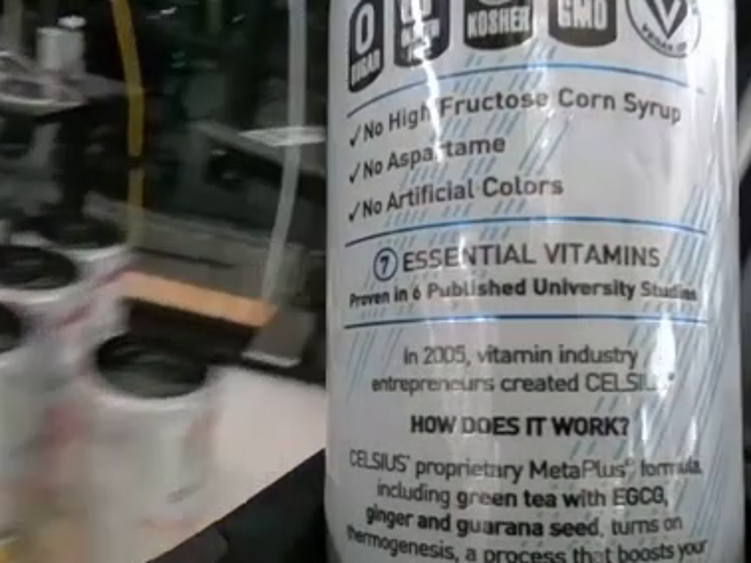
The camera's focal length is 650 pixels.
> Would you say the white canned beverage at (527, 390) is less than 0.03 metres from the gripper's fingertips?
nope
